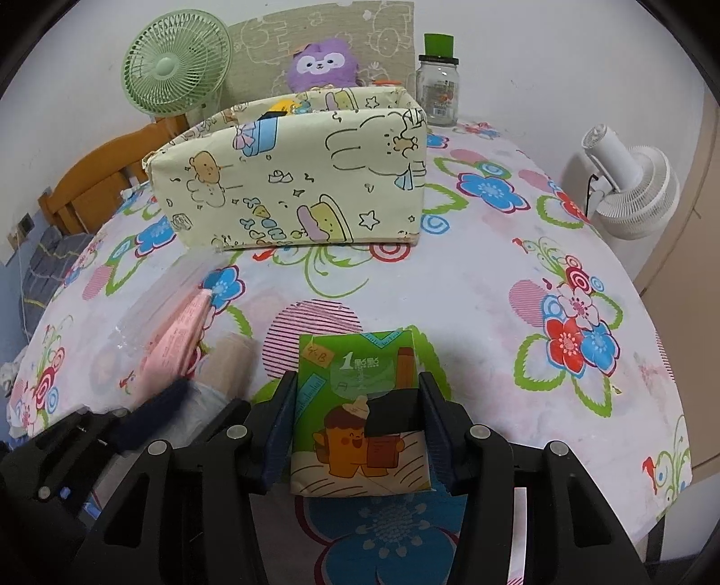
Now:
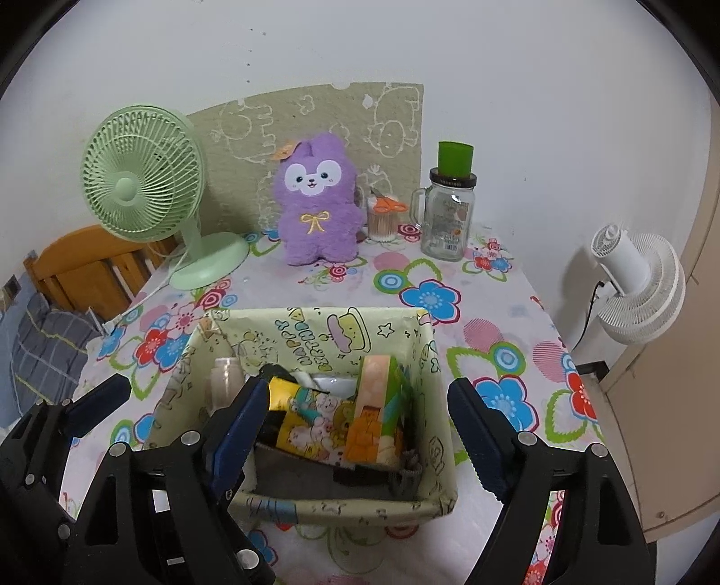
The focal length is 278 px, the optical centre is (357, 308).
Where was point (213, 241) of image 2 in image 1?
hidden
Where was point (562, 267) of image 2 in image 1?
[559, 170]
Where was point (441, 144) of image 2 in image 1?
[426, 35]
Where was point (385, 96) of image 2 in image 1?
[381, 11]
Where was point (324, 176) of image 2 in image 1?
[330, 61]
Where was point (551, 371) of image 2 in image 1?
[539, 185]
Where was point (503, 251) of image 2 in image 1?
[493, 129]
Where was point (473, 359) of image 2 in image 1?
[460, 164]
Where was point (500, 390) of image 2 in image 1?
[487, 181]
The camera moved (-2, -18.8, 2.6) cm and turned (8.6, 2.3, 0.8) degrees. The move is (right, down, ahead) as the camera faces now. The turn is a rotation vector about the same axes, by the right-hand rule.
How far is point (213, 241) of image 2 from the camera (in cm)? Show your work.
In image 1: hidden, so can't triangulate
Estimated depth: about 48.1 cm
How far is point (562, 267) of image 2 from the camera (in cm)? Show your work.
In image 1: (559, 170)
Lens distortion: too large to triangulate
Estimated depth: about 58.4 cm
